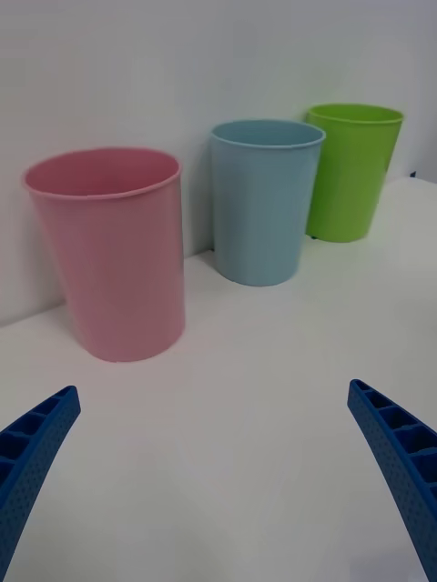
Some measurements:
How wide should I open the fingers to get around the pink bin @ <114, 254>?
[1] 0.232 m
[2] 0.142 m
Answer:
[2]
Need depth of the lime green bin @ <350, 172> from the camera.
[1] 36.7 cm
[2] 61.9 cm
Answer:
[2]
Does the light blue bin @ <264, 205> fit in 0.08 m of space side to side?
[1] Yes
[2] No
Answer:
[2]
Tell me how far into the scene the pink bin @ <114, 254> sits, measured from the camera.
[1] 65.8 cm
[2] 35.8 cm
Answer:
[2]
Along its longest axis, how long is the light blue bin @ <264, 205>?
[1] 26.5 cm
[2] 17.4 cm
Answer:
[1]
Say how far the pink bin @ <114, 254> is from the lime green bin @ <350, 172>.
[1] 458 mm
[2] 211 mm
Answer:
[1]
